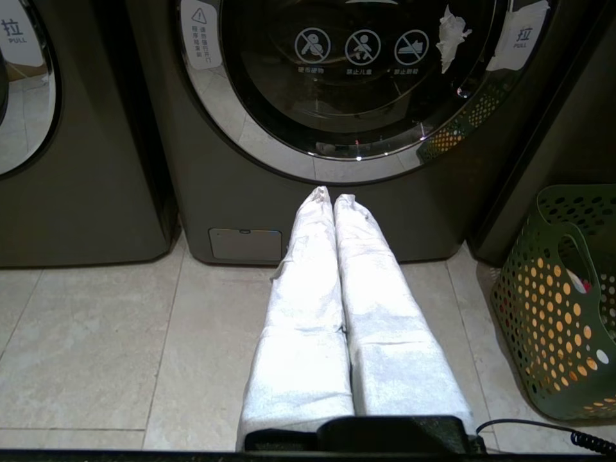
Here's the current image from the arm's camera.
Could you estimate how far the spot at x=462, y=246 is from the camera? No need to be exact. Use a full sentence.
=> The z-distance from the camera to the spot at x=462, y=246 is 106 centimeters.
Give the 3D distance separating the spot at x=561, y=405 and the spot at x=559, y=126. No need to be exact. Use a full sentence.
=> distance from the spot at x=561, y=405 to the spot at x=559, y=126 is roughly 49 centimeters
Guess how far the spot at x=530, y=143 is from the lens. No need to be exact. Use a full sentence.
=> Looking through the camera, the spot at x=530, y=143 is about 79 centimeters away.
Compare the spot at x=559, y=126 with the spot at x=161, y=208: which one is closer to the camera? Use a full sentence.
=> In the comparison between the spot at x=559, y=126 and the spot at x=161, y=208, the closer to the camera is the spot at x=559, y=126.
Compute the norm of the vector from the spot at x=530, y=143 to the spot at x=171, y=162. No need to be exact. Use a full sentence.
=> The distance from the spot at x=530, y=143 to the spot at x=171, y=162 is 67 centimeters.
Need depth of the spot at x=171, y=162 from the camera. No need to be exact. Tell me briefly.
=> The spot at x=171, y=162 sits 75 centimeters from the camera.
